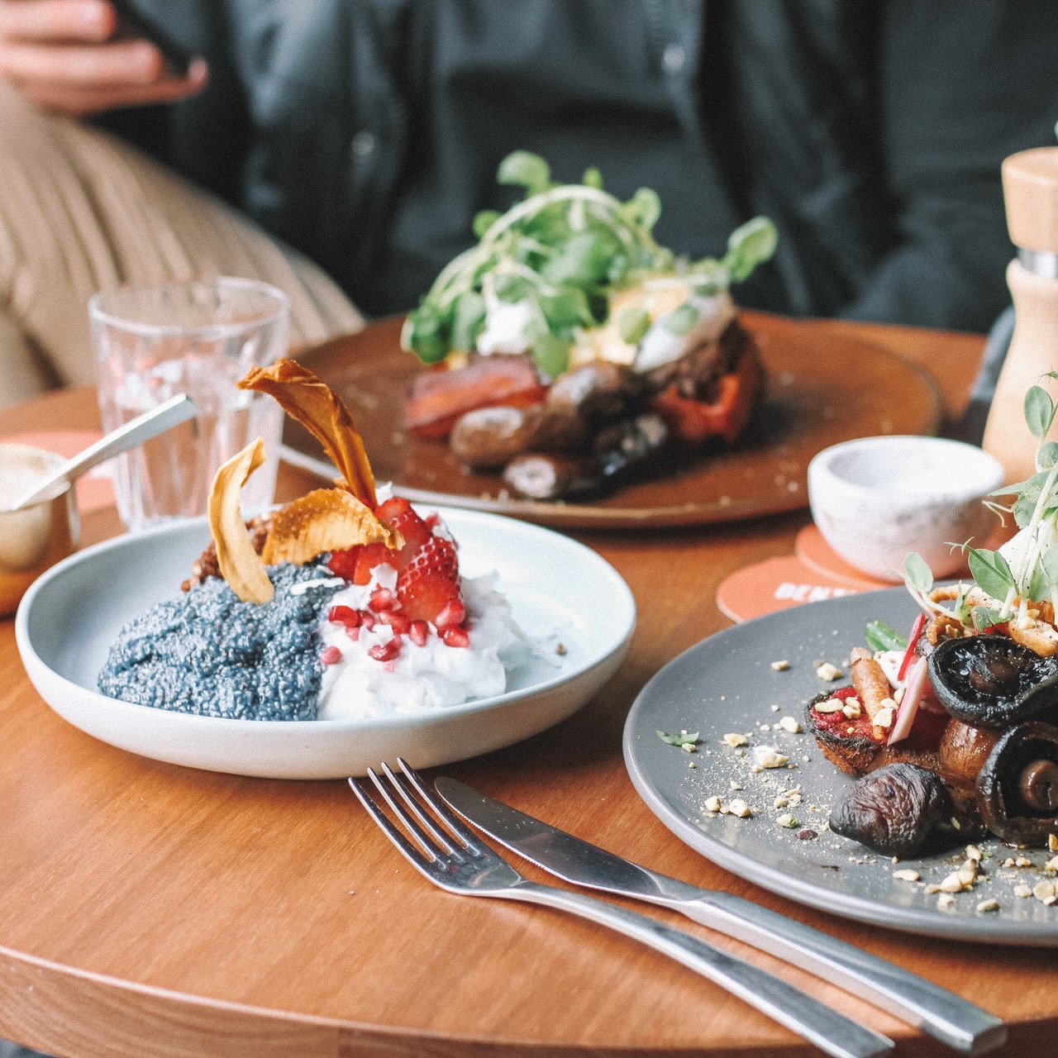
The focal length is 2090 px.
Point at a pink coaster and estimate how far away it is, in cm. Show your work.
Position in the image: (775, 588)
Edges: (717, 595), (871, 586)
Size in the image = √((871 − 717)² + (595 − 586)²) = 154 px
Actual size ≈ 6.2 cm
Distance = focal length × actual size / size in the image = 2090 × 6.2 / 154 = 84.1 cm
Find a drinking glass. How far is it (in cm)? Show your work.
Position in the image: (197, 367)
Edges: (180, 516), (195, 280)
Size in the image = √((195 − 180)² + (516 − 280)²) = 236 px
Actual size ≈ 10.1 cm
Distance = focal length × actual size / size in the image = 2090 × 10.1 / 236 = 89.4 cm
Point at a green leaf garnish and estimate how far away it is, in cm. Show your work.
Position in the image: (563, 261)
Edges: (411, 316), (766, 220)
Size in the image = √((766 − 411)² + (316 − 220)²) = 368 px
Actual size ≈ 18.0 cm
Distance = focal length × actual size / size in the image = 2090 × 18.0 / 368 = 102.2 cm
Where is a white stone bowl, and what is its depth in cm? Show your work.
Position in the image: (903, 502)
Edges: (811, 502), (1001, 483)
Size in the image = √((1001 − 811)² + (502 − 483)²) = 191 px
Actual size ≈ 7.6 cm
Distance = focal length × actual size / size in the image = 2090 × 7.6 / 191 = 83.2 cm
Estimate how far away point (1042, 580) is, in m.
0.672
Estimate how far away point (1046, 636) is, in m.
0.653
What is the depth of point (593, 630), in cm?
75.7
